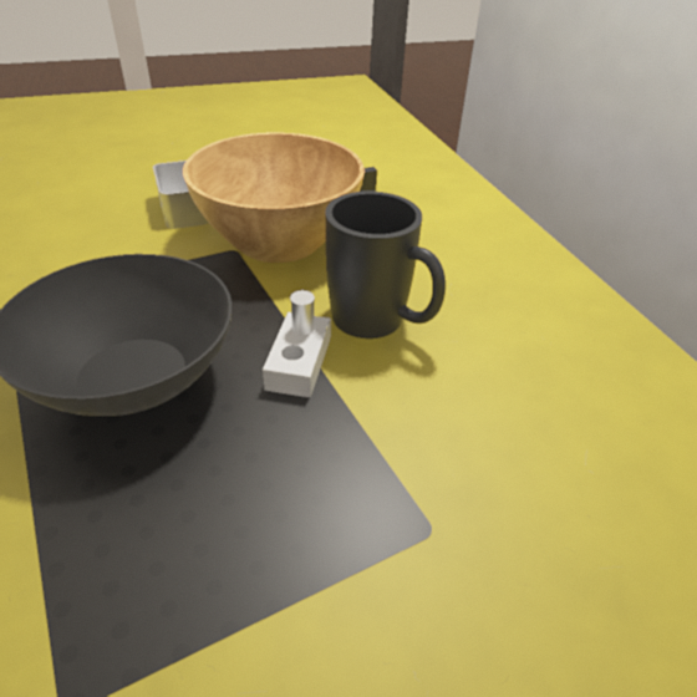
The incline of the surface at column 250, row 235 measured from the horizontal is 64 deg.
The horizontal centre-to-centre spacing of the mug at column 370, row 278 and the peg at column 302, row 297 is 6.6 cm.
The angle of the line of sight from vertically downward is 49 deg.
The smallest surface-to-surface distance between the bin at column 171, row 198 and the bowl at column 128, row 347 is 13.8 cm.
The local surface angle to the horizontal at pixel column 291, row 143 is 80 deg.
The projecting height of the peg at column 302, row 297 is 2.8 cm.
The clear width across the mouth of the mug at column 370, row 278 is 6.2 cm.
